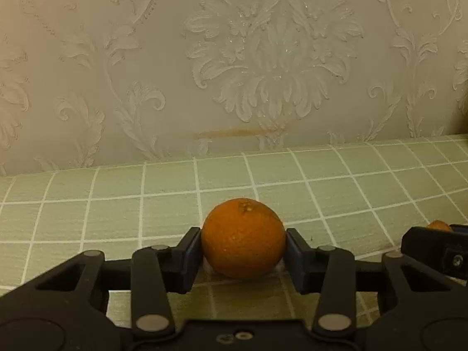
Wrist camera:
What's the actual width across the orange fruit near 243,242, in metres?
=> I'd put it at 0.035 m.
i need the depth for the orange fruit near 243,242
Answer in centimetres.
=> About 12.1 cm.
